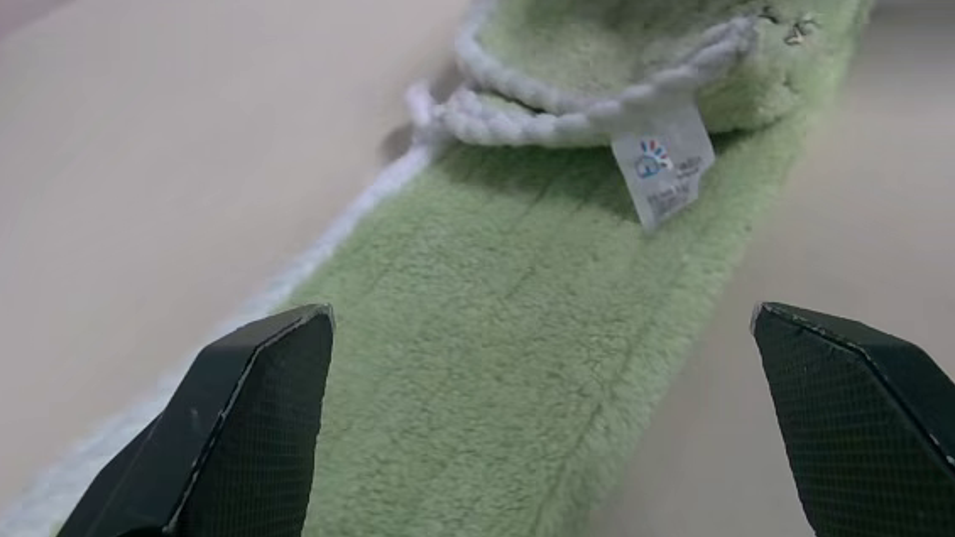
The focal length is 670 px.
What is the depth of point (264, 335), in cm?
8.1
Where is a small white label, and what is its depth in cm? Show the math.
Position in the image: (663, 173)
Edge pixels: (624, 179), (711, 144)
Size in pixels = √((711 - 624)² + (179 - 144)²) = 94 px
True size ≈ 2.6 cm
Depth = focal length × true size / size in pixels = 670 × 2.6 / 94 = 18.5 cm
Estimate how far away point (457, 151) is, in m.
0.212
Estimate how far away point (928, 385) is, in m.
0.070
